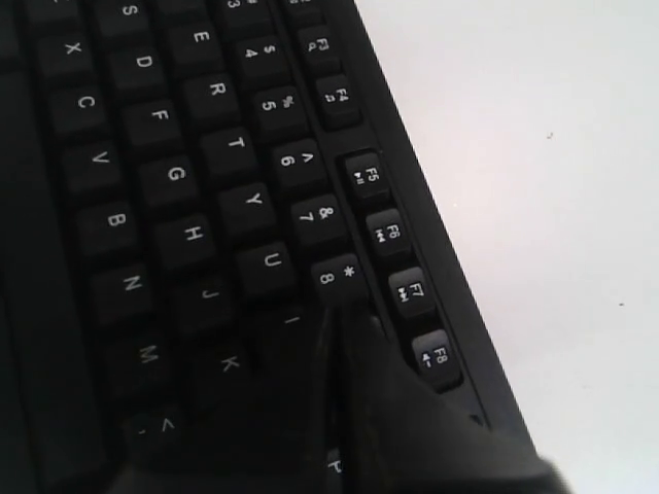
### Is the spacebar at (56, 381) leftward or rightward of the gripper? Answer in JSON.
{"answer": "left"}

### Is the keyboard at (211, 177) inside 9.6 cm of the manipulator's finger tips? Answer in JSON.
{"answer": true}

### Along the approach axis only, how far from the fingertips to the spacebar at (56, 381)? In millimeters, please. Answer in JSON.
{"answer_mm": 7}

